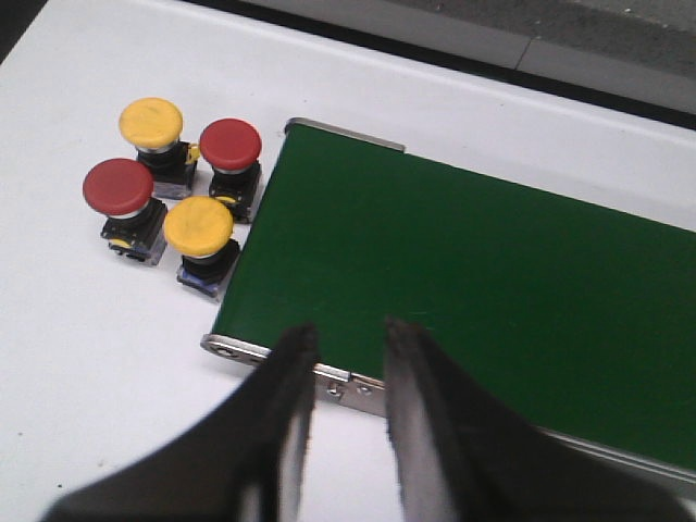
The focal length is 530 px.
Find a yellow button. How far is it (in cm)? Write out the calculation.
Location: (150, 122)
Endpoints: (119, 123), (182, 123)
Span in pixels = 182 - 119 = 63 px
Real span ~ 3.7 cm
Distance from the camera = focal length * real span / span in pixels = 530 * 3.7 / 63 = 31.1 cm
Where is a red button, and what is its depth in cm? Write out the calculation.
Location: (116, 187)
Endpoints: (83, 187), (152, 187)
Span in pixels = 152 - 83 = 69 px
Real span ~ 3.7 cm
Distance from the camera = focal length * real span / span in pixels = 530 * 3.7 / 69 = 28.4 cm
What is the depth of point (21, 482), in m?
0.30
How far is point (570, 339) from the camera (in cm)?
30.4
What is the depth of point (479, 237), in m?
0.33
